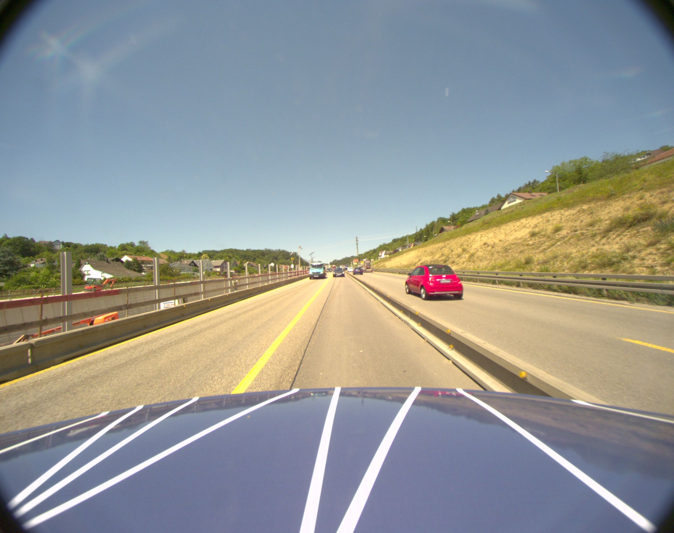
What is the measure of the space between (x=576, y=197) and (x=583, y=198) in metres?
1.46

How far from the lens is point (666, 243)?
11.3m

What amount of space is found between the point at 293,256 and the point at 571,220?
27631mm

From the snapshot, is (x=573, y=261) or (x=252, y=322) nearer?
(x=252, y=322)

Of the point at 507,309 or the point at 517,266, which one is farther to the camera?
the point at 517,266

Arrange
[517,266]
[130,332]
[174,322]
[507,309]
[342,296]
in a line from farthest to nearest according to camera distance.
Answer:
[517,266], [342,296], [507,309], [174,322], [130,332]

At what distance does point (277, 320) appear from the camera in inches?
305

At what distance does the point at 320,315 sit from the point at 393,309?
2524 mm

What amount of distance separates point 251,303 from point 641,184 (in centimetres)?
2829

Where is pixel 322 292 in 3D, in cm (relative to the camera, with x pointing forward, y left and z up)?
(1554, 102, -153)

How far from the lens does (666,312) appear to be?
22.8 ft

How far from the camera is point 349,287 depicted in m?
18.2

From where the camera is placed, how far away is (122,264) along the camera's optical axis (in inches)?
3080

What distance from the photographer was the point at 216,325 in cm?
723

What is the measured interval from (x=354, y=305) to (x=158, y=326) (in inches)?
261

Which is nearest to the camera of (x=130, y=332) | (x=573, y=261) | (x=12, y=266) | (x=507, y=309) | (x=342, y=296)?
(x=130, y=332)

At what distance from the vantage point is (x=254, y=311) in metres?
9.54

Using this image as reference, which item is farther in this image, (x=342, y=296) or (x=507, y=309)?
(x=342, y=296)

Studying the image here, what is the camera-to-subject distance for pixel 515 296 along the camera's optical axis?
35.7 feet

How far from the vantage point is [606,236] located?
15.0m

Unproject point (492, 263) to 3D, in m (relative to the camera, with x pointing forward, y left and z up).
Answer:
(23.02, -15.00, 0.52)

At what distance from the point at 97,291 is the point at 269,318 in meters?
44.1

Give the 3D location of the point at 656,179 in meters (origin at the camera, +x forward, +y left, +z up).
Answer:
(16.73, -22.49, 6.35)
